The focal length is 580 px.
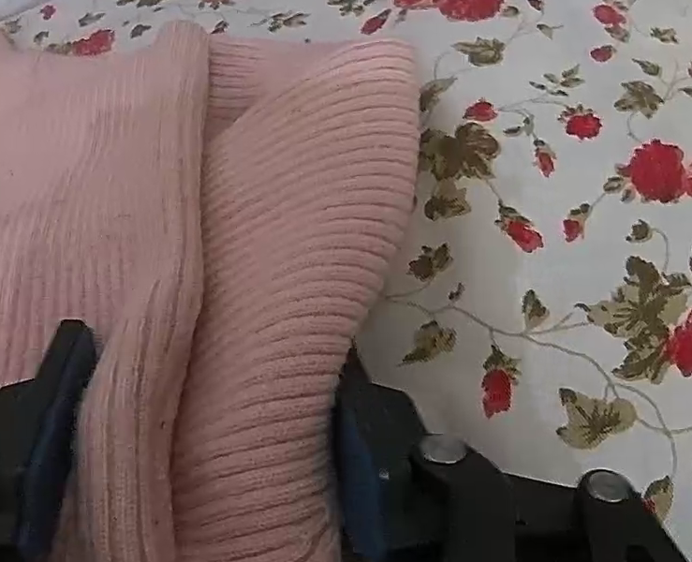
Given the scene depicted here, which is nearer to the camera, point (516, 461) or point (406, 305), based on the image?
point (516, 461)

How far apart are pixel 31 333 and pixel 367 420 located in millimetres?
78

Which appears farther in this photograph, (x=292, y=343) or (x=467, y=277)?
(x=467, y=277)

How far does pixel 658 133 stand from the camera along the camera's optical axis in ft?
0.459

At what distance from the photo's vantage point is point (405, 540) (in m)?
0.074

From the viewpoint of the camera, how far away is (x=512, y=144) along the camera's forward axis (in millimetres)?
146

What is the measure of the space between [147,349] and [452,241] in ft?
0.235

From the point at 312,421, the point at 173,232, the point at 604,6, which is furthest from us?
the point at 604,6

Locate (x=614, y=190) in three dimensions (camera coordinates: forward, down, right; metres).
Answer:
(0.133, -0.019, 0.069)

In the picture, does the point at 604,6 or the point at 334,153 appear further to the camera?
the point at 604,6

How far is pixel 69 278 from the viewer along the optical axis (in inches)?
4.83

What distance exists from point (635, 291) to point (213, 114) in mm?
117

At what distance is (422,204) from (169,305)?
6.5cm

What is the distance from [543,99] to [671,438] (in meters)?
0.098

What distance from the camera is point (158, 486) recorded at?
9.2cm

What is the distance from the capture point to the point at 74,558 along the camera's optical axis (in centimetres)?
8.1

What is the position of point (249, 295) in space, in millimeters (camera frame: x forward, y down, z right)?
(113, 3, -19)

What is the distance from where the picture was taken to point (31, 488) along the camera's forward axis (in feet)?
0.225

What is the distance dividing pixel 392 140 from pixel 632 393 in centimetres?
7.5

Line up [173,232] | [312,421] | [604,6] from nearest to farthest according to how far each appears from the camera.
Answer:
[312,421] → [173,232] → [604,6]

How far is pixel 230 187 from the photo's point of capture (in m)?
0.128

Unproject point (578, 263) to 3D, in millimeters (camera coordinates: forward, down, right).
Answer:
(124, -2, 53)

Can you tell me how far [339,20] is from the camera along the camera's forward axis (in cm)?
18.7
